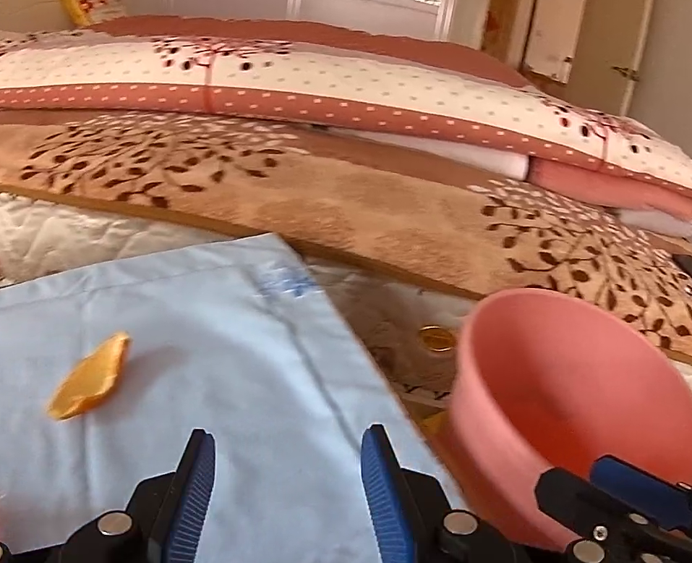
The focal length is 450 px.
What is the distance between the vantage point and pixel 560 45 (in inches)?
114.12

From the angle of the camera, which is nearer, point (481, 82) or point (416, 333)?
point (416, 333)

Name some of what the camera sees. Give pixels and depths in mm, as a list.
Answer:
- pale blue cloth (171,355): 265 mm
- curled orange peel (91,388): 216 mm
- leaf-patterned tan blanket (286,174): 515 mm

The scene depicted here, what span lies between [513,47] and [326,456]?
145.46 inches

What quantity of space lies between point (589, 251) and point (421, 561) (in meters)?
0.532

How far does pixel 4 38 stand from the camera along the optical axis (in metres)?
0.755

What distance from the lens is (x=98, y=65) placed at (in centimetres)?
61.7

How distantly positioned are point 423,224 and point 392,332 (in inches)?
5.01

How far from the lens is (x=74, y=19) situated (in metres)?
1.392

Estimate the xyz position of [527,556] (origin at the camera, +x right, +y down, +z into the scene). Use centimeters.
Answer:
(3.8, 5.2, 7.0)

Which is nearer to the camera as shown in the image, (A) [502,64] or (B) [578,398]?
(B) [578,398]

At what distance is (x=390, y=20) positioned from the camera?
226.4 centimetres

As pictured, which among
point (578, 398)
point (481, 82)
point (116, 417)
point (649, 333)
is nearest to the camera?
point (116, 417)

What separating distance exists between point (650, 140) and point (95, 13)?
196.6 cm

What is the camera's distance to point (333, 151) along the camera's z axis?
59.0 centimetres

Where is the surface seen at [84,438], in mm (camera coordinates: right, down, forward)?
(-140, 84, 200)

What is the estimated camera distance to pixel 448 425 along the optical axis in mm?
297

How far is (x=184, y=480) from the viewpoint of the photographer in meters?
0.085
